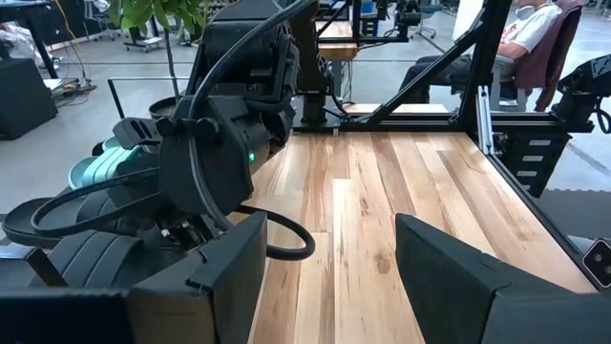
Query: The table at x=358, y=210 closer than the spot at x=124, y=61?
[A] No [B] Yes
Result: B
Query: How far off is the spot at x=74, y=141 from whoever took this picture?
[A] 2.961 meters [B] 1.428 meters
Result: A
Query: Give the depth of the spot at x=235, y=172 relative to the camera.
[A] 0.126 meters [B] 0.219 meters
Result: B
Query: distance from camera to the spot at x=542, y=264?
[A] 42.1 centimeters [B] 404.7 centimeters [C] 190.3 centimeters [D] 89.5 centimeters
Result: A
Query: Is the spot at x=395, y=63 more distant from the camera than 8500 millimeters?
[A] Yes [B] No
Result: B
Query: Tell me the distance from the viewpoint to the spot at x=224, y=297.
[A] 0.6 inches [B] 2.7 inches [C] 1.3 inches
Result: B
